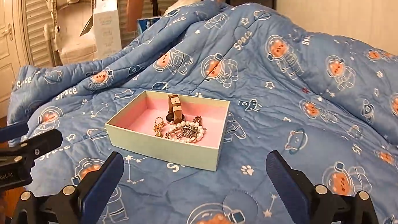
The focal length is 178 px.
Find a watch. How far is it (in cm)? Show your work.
Position in the image: (175, 112)
Endpoints: (169, 95), (176, 124)
Size in pixels = √((176 - 169)² + (124 - 95)²) = 30 px
Physical size ≈ 6.0 cm
Depth = focal length × physical size / size in pixels = 178 × 6.0 / 30 = 35.6 cm
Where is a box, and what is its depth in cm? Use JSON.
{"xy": [166, 149], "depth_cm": 26.2}
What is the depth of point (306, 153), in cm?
26.8
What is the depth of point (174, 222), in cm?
18.4
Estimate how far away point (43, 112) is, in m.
0.34
